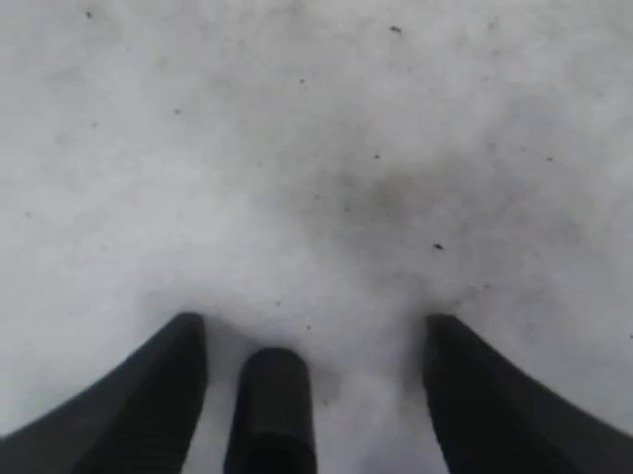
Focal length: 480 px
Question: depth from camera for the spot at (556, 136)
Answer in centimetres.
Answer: about 11.3 centimetres

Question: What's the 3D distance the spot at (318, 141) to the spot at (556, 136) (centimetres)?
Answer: about 5.5 centimetres

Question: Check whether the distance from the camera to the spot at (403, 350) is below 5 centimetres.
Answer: no

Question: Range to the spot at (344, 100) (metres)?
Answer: about 0.108 metres

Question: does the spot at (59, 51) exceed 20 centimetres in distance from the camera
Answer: no

